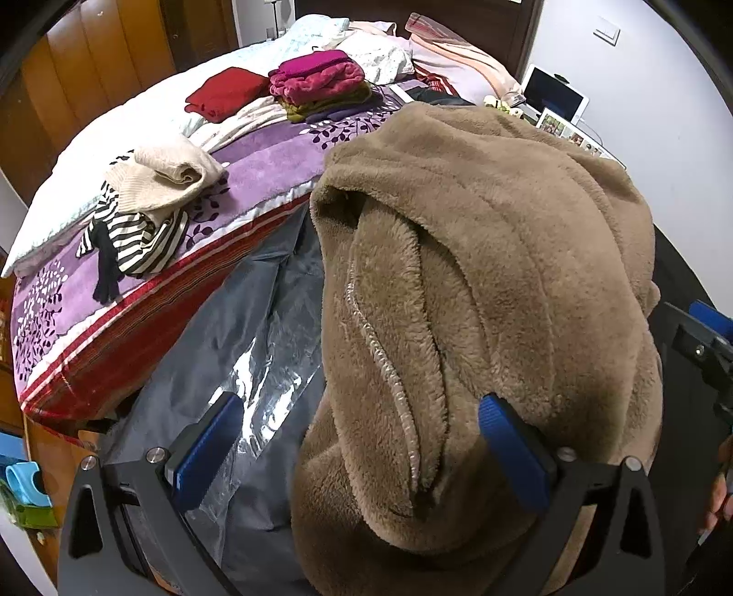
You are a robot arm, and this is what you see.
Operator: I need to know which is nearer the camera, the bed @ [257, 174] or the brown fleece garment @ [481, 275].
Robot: The brown fleece garment
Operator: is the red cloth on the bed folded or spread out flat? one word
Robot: folded
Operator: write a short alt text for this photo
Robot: a robot gripper's view of a fuzzy brown fabric in front of a bed with piles of clothes on it.
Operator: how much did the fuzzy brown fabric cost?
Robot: can't tell from the photo
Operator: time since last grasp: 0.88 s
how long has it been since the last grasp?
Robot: 0.88 s
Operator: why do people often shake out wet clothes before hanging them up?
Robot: it helps get rid of wrinkles so they dry smoother.
